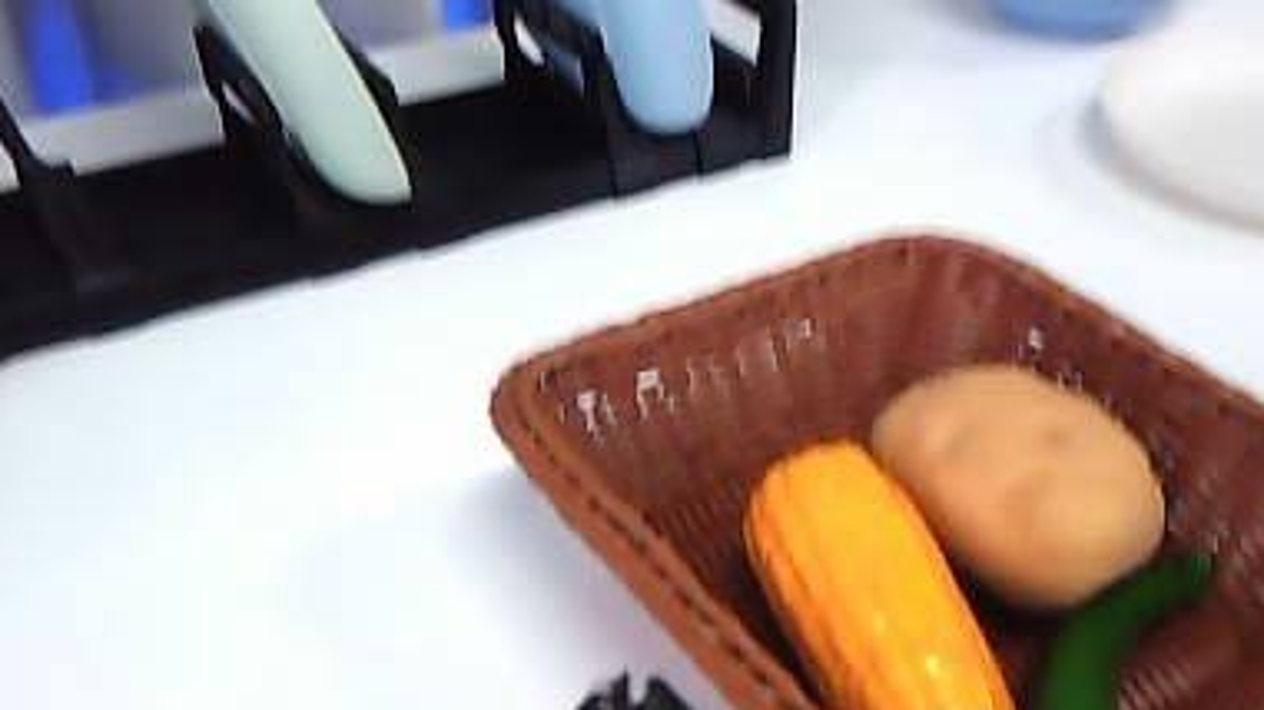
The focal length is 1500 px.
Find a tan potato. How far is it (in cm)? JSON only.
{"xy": [1040, 492], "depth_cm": 39.9}
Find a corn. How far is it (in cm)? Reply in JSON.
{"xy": [847, 555], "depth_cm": 39.2}
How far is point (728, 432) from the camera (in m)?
0.500
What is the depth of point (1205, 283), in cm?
62.0
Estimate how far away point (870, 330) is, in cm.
51.4
